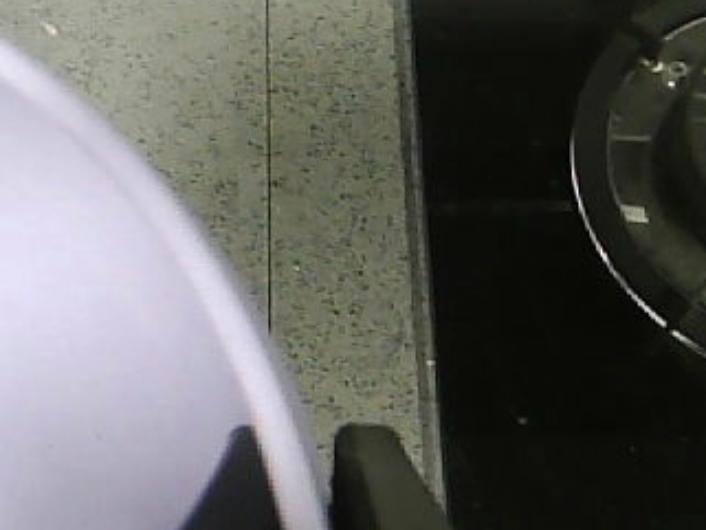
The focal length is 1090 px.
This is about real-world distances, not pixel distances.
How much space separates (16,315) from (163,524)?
33 mm

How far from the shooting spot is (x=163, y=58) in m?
0.454

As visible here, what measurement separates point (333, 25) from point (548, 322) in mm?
160

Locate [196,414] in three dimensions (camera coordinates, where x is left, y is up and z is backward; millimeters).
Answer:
(19, -18, -132)

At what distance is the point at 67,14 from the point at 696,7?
263 millimetres

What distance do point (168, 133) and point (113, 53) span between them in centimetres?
4.7

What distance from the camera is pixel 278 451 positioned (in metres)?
0.106

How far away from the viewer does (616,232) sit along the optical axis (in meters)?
0.414

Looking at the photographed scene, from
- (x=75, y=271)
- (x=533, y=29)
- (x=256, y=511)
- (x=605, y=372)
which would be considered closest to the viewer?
(x=256, y=511)

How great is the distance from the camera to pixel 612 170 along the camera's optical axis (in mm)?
425

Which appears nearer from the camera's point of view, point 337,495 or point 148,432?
point 337,495

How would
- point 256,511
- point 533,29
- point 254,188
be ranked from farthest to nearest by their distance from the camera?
1. point 533,29
2. point 254,188
3. point 256,511

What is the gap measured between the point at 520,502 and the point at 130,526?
25.7 cm

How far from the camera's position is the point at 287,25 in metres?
0.464

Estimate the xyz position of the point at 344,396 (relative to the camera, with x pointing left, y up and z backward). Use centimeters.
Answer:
(0.3, -4.8, -39.4)

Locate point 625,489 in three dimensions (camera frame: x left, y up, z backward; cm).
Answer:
(-9.3, -7.7, -37.9)

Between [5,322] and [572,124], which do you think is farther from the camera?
[572,124]

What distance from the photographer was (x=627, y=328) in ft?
1.327

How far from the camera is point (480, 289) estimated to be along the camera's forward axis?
0.410 m

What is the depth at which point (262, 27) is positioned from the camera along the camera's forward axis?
1.519ft

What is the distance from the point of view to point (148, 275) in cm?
13.2

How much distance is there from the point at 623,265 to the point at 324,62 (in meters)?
0.149

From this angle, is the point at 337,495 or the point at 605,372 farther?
the point at 605,372
